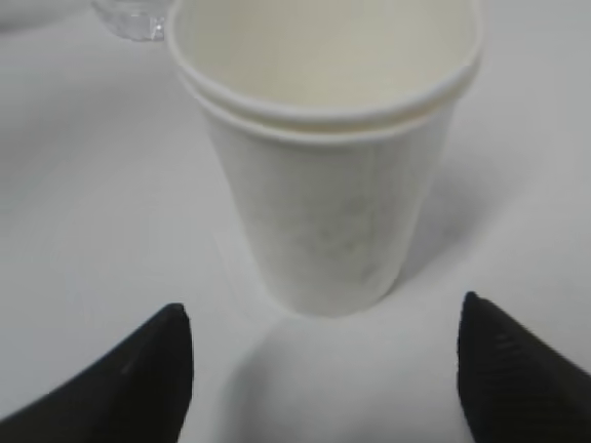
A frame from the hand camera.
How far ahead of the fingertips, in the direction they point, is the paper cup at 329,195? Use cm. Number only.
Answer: 1.3
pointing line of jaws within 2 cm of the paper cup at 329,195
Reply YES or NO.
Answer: NO
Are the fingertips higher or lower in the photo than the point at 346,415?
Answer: higher
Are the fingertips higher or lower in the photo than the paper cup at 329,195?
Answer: lower
